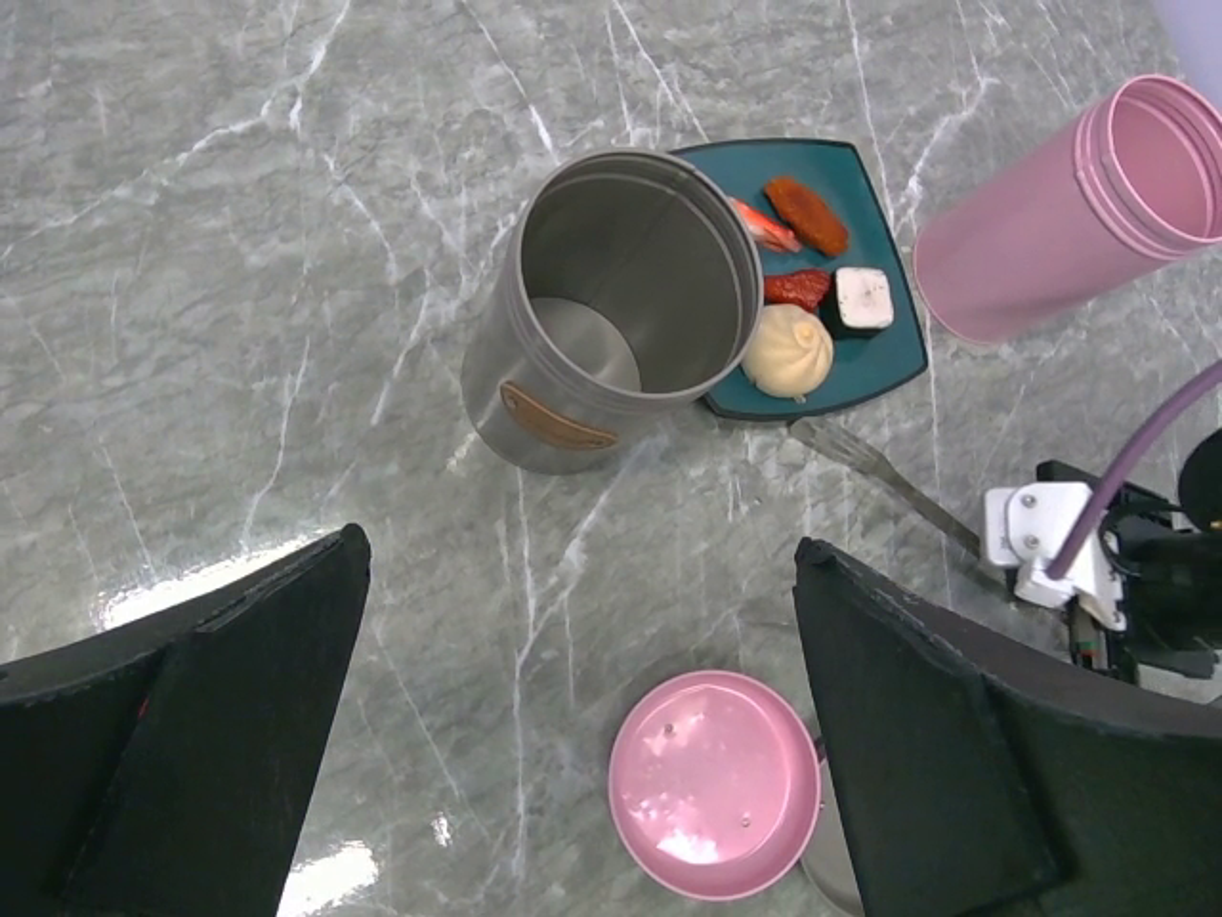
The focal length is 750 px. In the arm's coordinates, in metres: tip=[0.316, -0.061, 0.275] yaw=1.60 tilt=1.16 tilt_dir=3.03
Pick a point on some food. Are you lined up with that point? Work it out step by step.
Food: at (795, 201)
Going straight down, the gripper lands at: (448, 616)
Error right in the picture ~ 0.204 m
Error up in the picture ~ 0.270 m
Picture right, in the arm's axes = (cos(yaw), sin(yaw)) = (cos(1.60), sin(1.60)) = (-0.029, 1.000)
Picture up, in the arm's axes = (-sin(yaw), cos(yaw)) = (-1.000, -0.029)
Move = error right * picture right + error up * picture up = 0.204 * (-0.029, 1.000) + 0.270 * (-1.000, -0.029) = (-0.276, 0.196) m
Target = tip + move = (0.316, -0.061) + (-0.276, 0.196) = (0.040, 0.135) m
Length of the move = sqrt((-0.276)**2 + 0.196**2) = 0.339 m
Lined up (within 0.02 m)? 0.339 >= 0.02, so no
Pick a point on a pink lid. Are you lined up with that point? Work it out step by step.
Pink lid: at (715, 765)
Going straight down, the gripper lands at: (448, 616)
Error right in the picture ~ 0.147 m
Error up in the picture ~ -0.077 m
Picture right, in the arm's axes = (cos(yaw), sin(yaw)) = (cos(1.60), sin(1.60)) = (-0.029, 1.000)
Picture up, in the arm's axes = (-sin(yaw), cos(yaw)) = (-1.000, -0.029)
Move = error right * picture right + error up * picture up = 0.147 * (-0.029, 1.000) + (-0.077) * (-1.000, -0.029) = (0.073, 0.149) m
Target = tip + move = (0.316, -0.061) + (0.073, 0.149) = (0.389, 0.088) m
Length of the move = sqrt(0.073**2 + 0.149**2) = 0.166 m
Lined up (within 0.02 m)? 0.166 >= 0.02, so no
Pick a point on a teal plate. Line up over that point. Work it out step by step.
Teal plate: at (875, 363)
Going straight down, the gripper lands at: (448, 616)
Error right in the picture ~ 0.263 m
Error up in the picture ~ 0.167 m
Picture right, in the arm's axes = (cos(yaw), sin(yaw)) = (cos(1.60), sin(1.60)) = (-0.029, 1.000)
Picture up, in the arm's axes = (-sin(yaw), cos(yaw)) = (-1.000, -0.029)
Move = error right * picture right + error up * picture up = 0.263 * (-0.029, 1.000) + 0.167 * (-1.000, -0.029) = (-0.175, 0.258) m
Target = tip + move = (0.316, -0.061) + (-0.175, 0.258) = (0.141, 0.197) m
Length of the move = sqrt((-0.175)**2 + 0.258**2) = 0.312 m
Lined up to begin with (within 0.02 m)? 0.312 >= 0.02, so no
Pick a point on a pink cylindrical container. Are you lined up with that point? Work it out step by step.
Pink cylindrical container: at (1117, 199)
Going straight down, the gripper lands at: (448, 616)
Error right in the picture ~ 0.326 m
Error up in the picture ~ 0.220 m
Picture right, in the arm's axes = (cos(yaw), sin(yaw)) = (cos(1.60), sin(1.60)) = (-0.029, 1.000)
Picture up, in the arm's axes = (-sin(yaw), cos(yaw)) = (-1.000, -0.029)
Move = error right * picture right + error up * picture up = 0.326 * (-0.029, 1.000) + 0.220 * (-1.000, -0.029) = (-0.229, 0.320) m
Target = tip + move = (0.316, -0.061) + (-0.229, 0.320) = (0.087, 0.259) m
Length of the move = sqrt((-0.229)**2 + 0.320**2) = 0.393 m
Lined up (within 0.02 m)? 0.393 >= 0.02, so no
